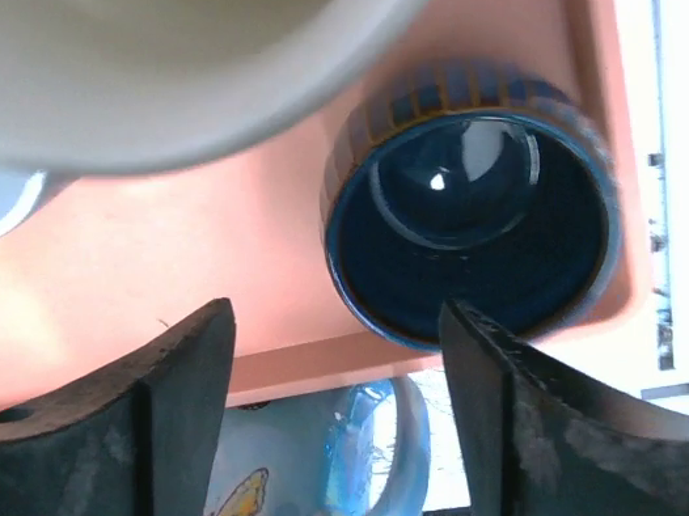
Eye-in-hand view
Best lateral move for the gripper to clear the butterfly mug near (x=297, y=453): right.
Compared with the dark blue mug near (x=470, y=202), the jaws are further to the left in the image.
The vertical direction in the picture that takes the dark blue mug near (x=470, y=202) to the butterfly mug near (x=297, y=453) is down.
